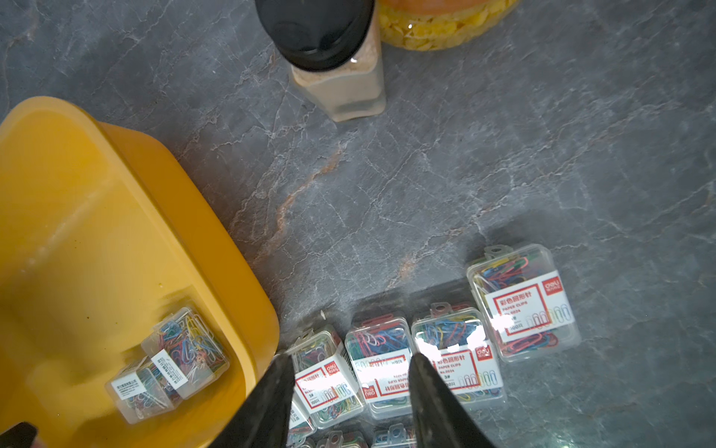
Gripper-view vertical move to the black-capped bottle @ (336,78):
up
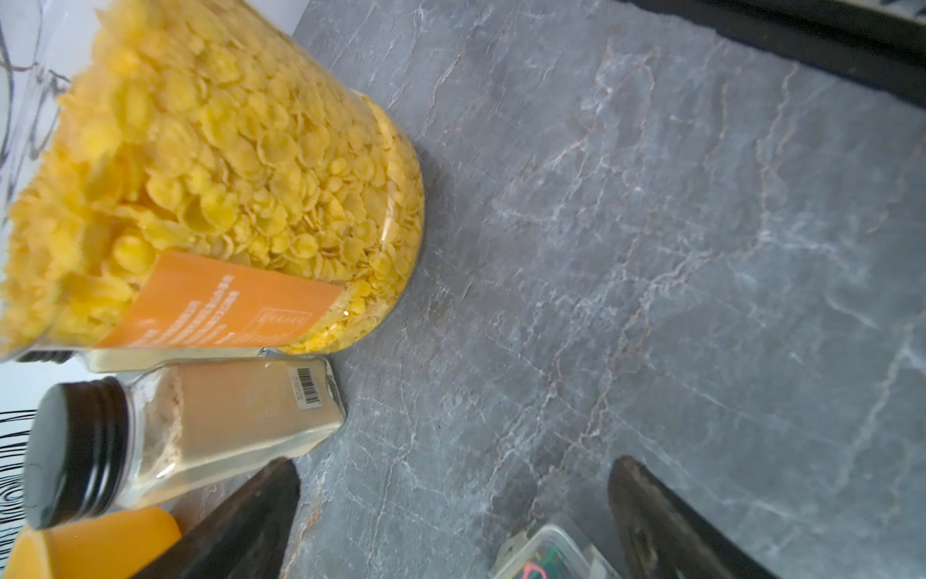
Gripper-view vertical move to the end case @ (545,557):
down
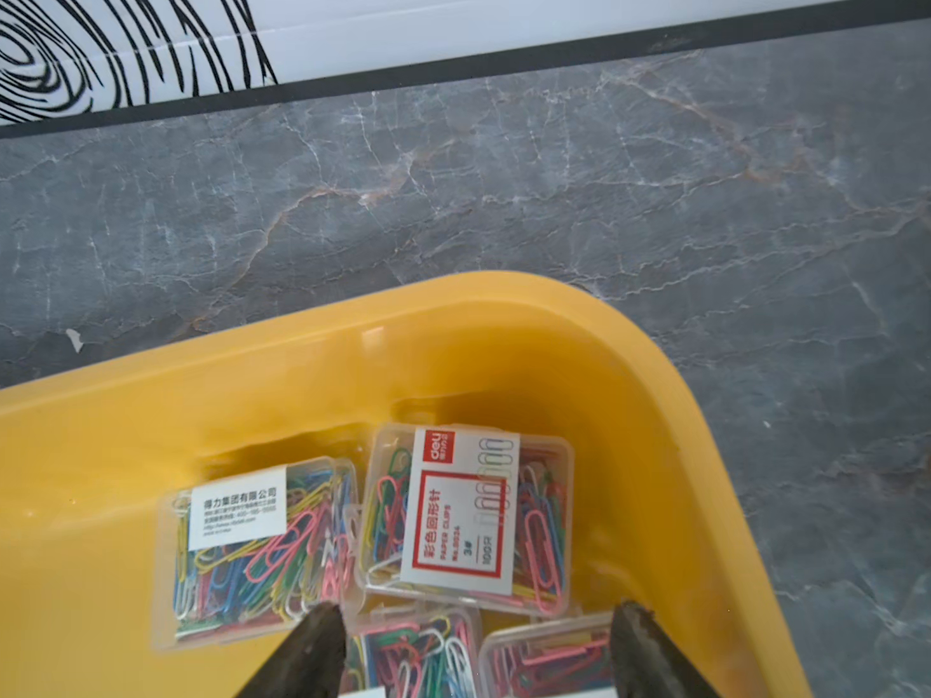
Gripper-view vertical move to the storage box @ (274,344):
up
